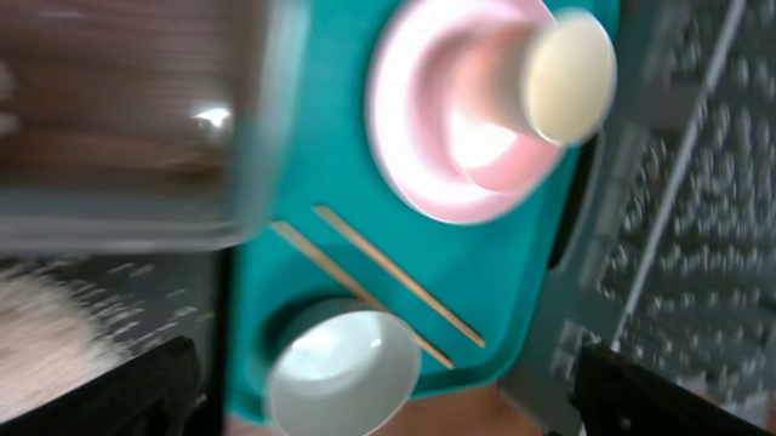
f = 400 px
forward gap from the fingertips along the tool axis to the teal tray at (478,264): 25.2 centimetres
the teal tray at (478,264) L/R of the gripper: Right
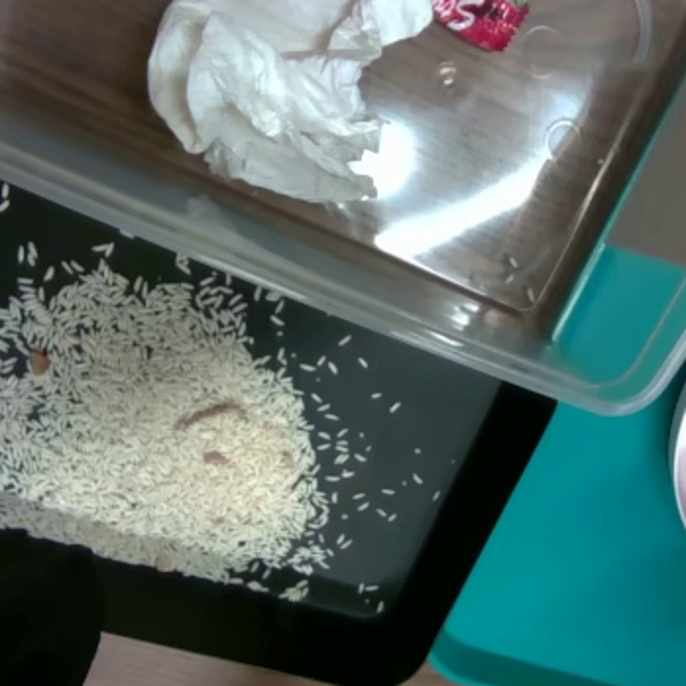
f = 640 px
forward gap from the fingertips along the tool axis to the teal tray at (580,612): 19.3 centimetres
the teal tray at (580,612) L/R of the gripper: Right
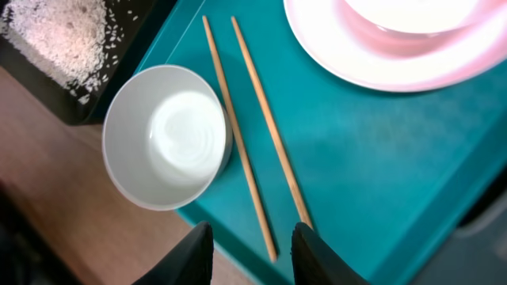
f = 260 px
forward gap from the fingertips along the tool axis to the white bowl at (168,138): 16.6 centimetres
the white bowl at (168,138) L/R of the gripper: Left
